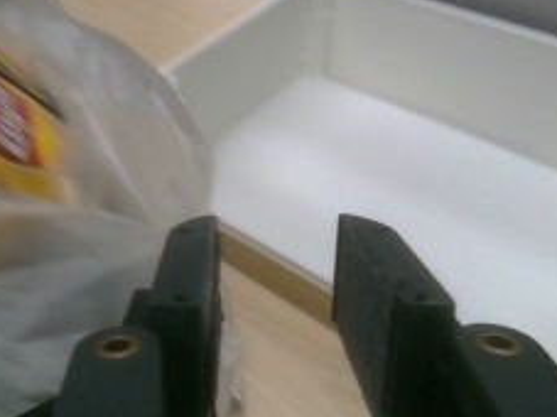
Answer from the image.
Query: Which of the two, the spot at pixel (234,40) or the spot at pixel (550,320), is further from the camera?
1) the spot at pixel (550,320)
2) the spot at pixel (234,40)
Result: 2) the spot at pixel (234,40)
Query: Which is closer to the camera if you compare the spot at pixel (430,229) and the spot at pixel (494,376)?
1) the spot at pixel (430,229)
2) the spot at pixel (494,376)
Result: 2) the spot at pixel (494,376)
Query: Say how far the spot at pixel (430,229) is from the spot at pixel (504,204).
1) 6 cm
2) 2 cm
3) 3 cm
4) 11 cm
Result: 1) 6 cm
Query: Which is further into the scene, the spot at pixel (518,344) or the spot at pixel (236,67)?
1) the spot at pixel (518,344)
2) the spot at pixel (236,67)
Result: 2) the spot at pixel (236,67)
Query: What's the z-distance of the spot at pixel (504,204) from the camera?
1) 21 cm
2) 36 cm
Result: 2) 36 cm
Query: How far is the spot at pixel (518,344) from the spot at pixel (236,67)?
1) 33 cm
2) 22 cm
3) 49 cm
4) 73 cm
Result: 1) 33 cm
